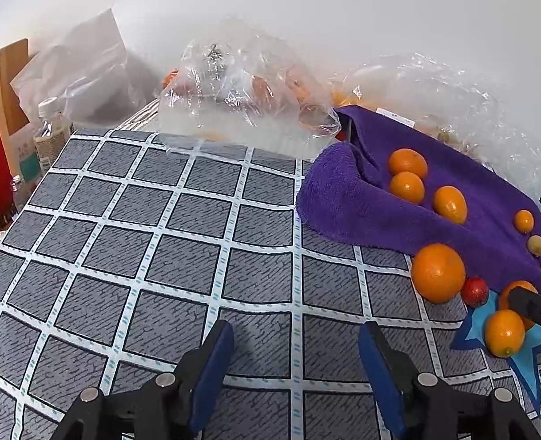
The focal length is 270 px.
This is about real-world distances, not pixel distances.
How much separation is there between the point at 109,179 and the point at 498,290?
32.1cm

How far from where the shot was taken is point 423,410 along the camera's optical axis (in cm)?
5.3

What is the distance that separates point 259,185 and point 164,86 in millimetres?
248

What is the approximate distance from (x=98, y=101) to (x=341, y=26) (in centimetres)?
39.2

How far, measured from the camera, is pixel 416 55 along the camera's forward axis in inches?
12.02

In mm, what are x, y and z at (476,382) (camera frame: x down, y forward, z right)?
(93, 106, 122)

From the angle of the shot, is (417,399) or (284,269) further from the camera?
(284,269)

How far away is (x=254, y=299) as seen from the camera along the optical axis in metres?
0.134

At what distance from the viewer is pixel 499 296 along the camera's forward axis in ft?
0.535

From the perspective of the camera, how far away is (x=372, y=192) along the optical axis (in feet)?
0.522

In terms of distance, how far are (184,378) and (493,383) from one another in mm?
179

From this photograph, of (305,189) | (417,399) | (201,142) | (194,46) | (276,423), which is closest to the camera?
(417,399)

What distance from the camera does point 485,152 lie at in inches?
12.65

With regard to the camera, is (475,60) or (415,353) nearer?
(415,353)

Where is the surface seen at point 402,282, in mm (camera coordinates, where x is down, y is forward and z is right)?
(39, 159, 85)

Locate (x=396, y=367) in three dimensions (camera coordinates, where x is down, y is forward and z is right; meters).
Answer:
(0.046, 0.072, 0.040)

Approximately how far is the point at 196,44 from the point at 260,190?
0.236 meters

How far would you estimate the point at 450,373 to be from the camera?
0.370ft

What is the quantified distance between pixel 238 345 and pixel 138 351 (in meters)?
0.047

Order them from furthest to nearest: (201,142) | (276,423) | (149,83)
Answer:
1. (149,83)
2. (201,142)
3. (276,423)

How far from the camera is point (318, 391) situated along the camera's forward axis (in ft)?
0.332

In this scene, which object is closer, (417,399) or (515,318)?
(417,399)

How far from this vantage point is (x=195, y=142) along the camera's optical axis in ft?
0.711
